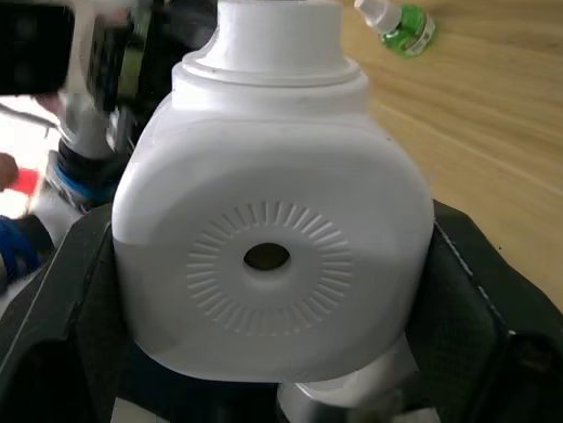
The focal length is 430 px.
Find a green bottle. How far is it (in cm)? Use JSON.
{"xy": [406, 27], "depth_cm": 37.0}
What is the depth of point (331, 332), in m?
0.08
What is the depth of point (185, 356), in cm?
8.3
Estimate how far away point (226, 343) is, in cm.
8.1
